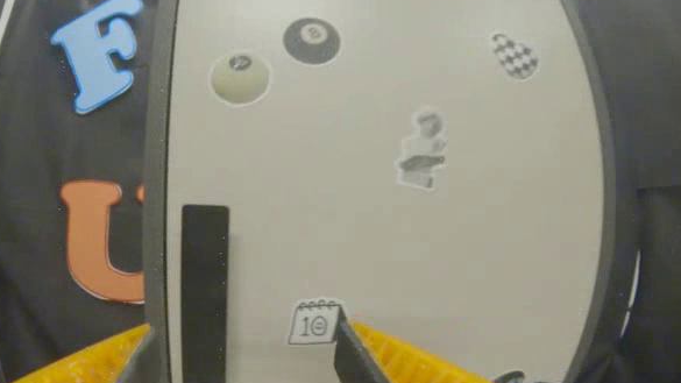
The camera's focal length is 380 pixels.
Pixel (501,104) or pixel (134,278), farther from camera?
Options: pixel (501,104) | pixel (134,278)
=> pixel (134,278)
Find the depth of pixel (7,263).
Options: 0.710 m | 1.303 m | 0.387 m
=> 0.710 m
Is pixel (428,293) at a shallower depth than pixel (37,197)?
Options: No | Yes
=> Yes
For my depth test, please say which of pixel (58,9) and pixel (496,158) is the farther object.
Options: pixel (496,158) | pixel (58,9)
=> pixel (58,9)
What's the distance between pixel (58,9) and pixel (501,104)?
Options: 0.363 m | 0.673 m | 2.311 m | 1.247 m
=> 1.247 m
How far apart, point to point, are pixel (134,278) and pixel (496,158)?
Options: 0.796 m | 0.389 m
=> 0.796 m
